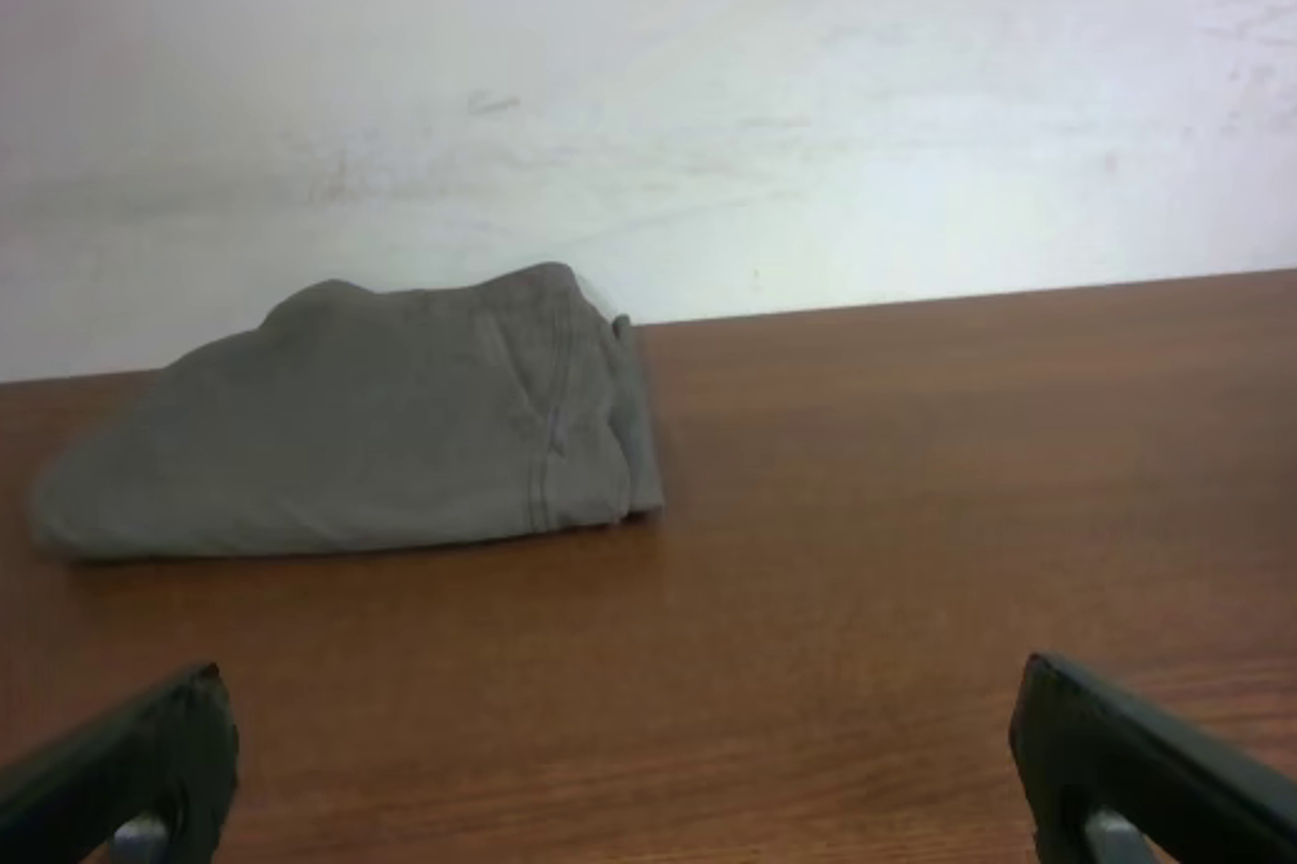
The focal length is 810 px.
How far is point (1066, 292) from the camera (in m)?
0.643
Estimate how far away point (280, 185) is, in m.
0.566
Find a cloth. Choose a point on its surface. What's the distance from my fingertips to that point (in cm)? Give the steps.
Where the fingertips would meet: at (621, 704), depth: about 9.5 cm
Cloth: at (409, 417), depth: about 46.2 cm
Ahead = object depth - fingertip depth = 46.2 - 9.5 = 36.7 cm
Right of the fingertips: about -12.4 cm
Down from the fingertips: about -3.5 cm
Distance = sqrt(ahead^2 + right^2 + down^2) = sqrt(36.7^2 + (-12.4)^2 + (-3.5)^2) = 38.9 cm
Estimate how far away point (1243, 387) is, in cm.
50.2
